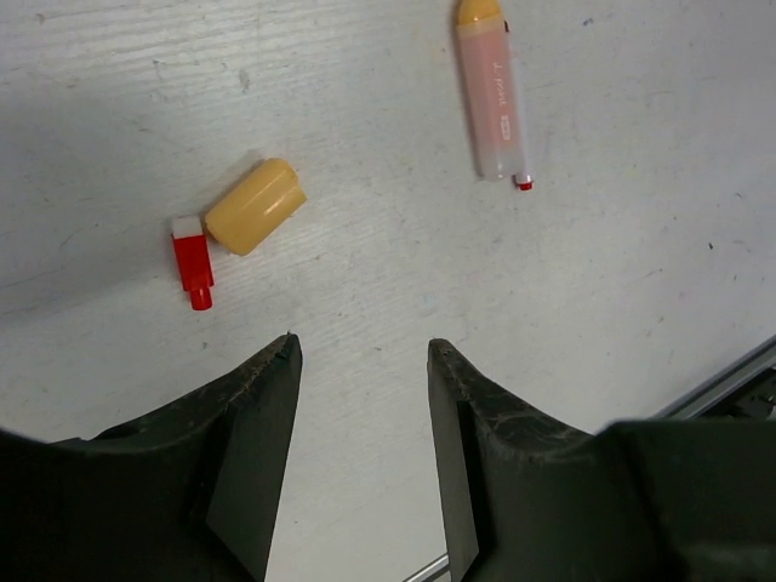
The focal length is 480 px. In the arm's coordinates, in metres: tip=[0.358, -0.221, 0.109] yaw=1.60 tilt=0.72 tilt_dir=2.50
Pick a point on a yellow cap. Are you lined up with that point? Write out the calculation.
Yellow cap: at (268, 197)
Going straight down, the gripper lands at: (274, 272)
Gap right in the picture ≈ -0.005 m
Gap up in the picture ≈ 0.039 m
Picture right, in the arm's axes = (cos(yaw), sin(yaw)) = (cos(1.60), sin(1.60)) = (-0.029, 1.000)
Picture up, in the arm's axes = (-sin(yaw), cos(yaw)) = (-1.000, -0.029)
Move = gap right × picture right + gap up × picture up = -0.005 × (-0.029, 1.000) + 0.039 × (-1.000, -0.029) = (-0.039, -0.006) m
Goal = tip + move = (0.358, -0.221) + (-0.039, -0.006) = (0.319, -0.227) m
Length of the move = √((-0.039)² + (-0.006)²) = 0.039 m
Lined up (within 0.02 m)? 0.039 ≥ 0.02, so no
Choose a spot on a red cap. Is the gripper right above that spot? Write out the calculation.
Red cap: at (189, 243)
Going straight down, the gripper lands at: (274, 272)
Gap right in the picture ≈ -0.037 m
Gap up in the picture ≈ 0.021 m
Picture right, in the arm's axes = (cos(yaw), sin(yaw)) = (cos(1.60), sin(1.60)) = (-0.029, 1.000)
Picture up, in the arm's axes = (-sin(yaw), cos(yaw)) = (-1.000, -0.029)
Move = gap right × picture right + gap up × picture up = -0.037 × (-0.029, 1.000) + 0.021 × (-1.000, -0.029) = (-0.020, -0.038) m
Goal = tip + move = (0.358, -0.221) + (-0.020, -0.038) = (0.338, -0.259) m
Length of the move = √((-0.020)² + (-0.038)²) = 0.043 m
Lined up (within 0.02 m)? 0.043 ≥ 0.02, so no
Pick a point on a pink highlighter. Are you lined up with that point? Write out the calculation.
Pink highlighter: at (486, 55)
Going straight down, the gripper lands at: (274, 272)
Gap right in the picture ≈ 0.106 m
Gap up in the picture ≈ 0.098 m
Picture right, in the arm's axes = (cos(yaw), sin(yaw)) = (cos(1.60), sin(1.60)) = (-0.029, 1.000)
Picture up, in the arm's axes = (-sin(yaw), cos(yaw)) = (-1.000, -0.029)
Move = gap right × picture right + gap up × picture up = 0.106 × (-0.029, 1.000) + 0.098 × (-1.000, -0.029) = (-0.101, 0.103) m
Goal = tip + move = (0.358, -0.221) + (-0.101, 0.103) = (0.257, -0.118) m
Length of the move = √((-0.101)² + 0.103²) = 0.144 m
Lined up (within 0.02 m)? 0.144 ≥ 0.02, so no
